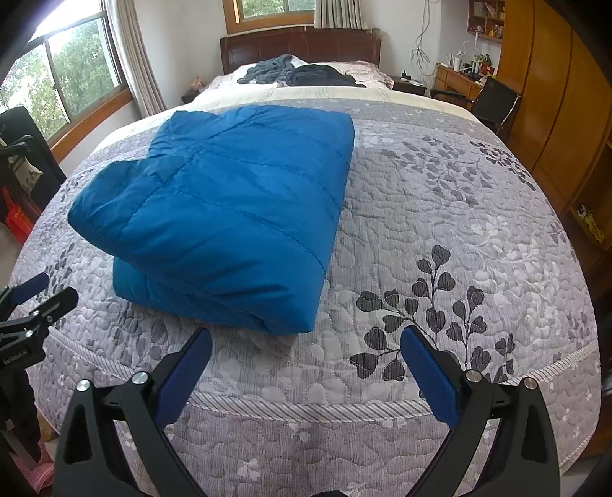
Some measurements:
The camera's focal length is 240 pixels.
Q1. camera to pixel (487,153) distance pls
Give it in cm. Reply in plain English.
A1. Depth: 35.8 cm.

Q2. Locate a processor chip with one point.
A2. This photo doesn't show any processor chip.

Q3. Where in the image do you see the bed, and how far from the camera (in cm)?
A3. (440,229), 25.4 cm

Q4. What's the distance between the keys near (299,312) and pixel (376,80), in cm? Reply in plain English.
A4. I can't see the keys here.

